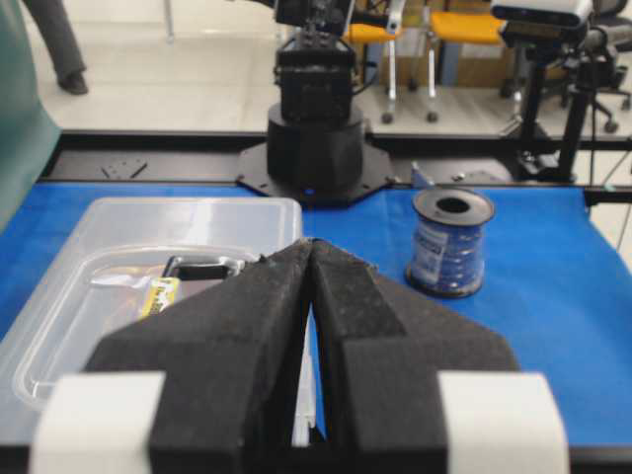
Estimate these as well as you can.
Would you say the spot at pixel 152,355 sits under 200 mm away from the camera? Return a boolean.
true
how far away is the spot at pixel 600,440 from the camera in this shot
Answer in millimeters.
85 mm
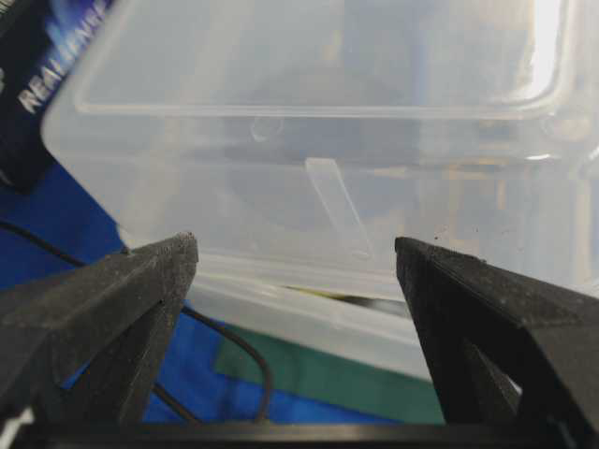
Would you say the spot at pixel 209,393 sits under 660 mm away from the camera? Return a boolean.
true
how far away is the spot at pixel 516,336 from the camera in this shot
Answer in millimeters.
92 mm
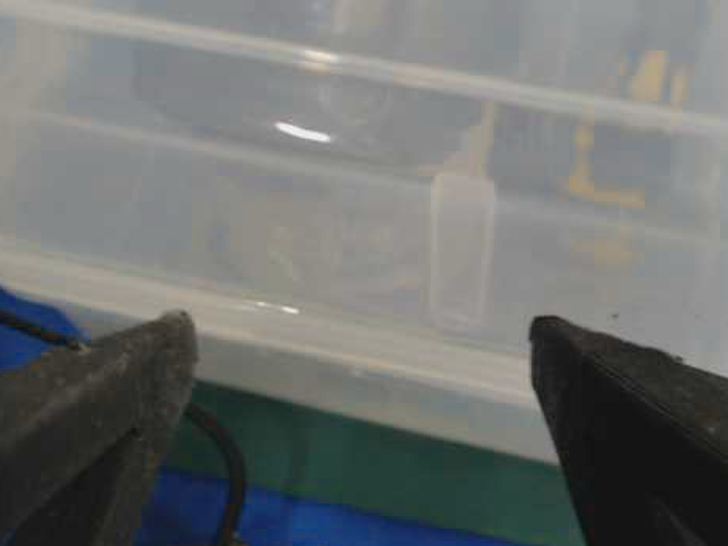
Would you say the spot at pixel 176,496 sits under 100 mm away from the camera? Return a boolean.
false
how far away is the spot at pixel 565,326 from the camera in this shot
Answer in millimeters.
151 mm
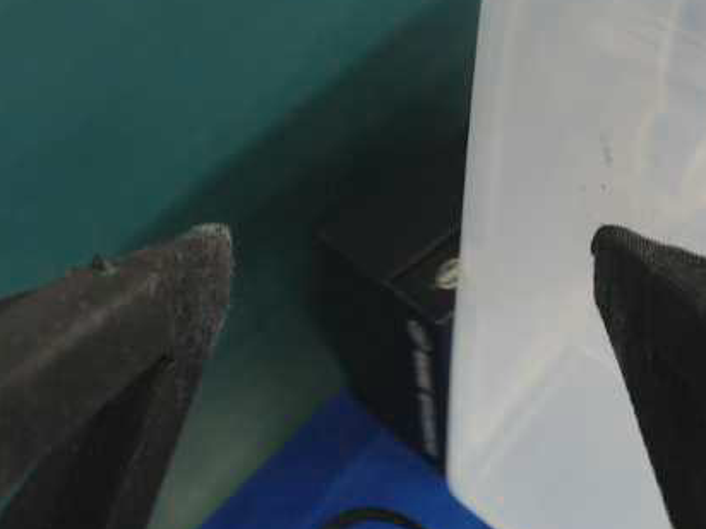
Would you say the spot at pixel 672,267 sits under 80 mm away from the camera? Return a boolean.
false
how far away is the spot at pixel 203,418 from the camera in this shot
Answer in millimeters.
322 mm
